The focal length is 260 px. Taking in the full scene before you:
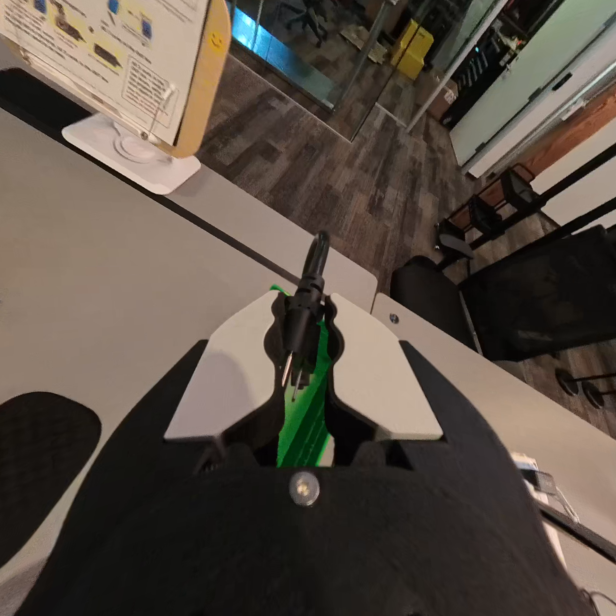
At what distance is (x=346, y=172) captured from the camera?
228.0 cm

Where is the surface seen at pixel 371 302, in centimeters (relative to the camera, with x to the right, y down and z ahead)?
(17.2, -1.5, 70.1)

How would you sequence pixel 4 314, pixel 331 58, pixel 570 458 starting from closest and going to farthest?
pixel 4 314, pixel 570 458, pixel 331 58

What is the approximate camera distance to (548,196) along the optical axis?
1.339 meters

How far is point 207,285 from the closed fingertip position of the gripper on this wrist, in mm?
428

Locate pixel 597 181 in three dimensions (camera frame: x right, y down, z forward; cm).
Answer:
(382.6, -166.7, 341.1)

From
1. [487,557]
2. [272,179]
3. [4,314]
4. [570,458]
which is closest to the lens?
[487,557]

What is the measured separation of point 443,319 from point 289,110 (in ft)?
7.530

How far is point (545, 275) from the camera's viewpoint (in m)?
1.109

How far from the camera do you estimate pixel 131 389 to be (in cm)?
39.8

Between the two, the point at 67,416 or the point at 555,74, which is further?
the point at 555,74

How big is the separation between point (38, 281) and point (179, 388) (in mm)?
511

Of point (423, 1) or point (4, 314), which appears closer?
point (4, 314)

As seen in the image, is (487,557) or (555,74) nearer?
(487,557)

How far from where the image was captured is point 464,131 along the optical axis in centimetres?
368.6

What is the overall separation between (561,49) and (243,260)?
433.2 cm

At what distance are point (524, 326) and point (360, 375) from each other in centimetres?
138.0

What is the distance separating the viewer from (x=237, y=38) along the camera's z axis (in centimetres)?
243.1

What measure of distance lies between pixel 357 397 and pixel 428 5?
661.7 cm

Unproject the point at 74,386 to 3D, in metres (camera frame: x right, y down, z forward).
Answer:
(-0.335, 0.113, 0.371)

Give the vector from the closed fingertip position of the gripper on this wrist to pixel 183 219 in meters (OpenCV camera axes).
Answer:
(-0.269, -0.186, 0.416)

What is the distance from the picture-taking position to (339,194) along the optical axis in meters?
2.095

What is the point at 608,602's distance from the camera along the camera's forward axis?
24.87 inches

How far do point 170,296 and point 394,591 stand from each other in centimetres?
52.2

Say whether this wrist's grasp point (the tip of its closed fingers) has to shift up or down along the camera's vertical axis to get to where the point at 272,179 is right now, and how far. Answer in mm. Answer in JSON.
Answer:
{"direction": "up", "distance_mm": 902}

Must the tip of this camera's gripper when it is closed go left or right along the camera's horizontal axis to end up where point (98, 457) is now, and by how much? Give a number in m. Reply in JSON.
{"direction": "left", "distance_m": 0.047}

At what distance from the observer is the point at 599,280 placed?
98.0cm
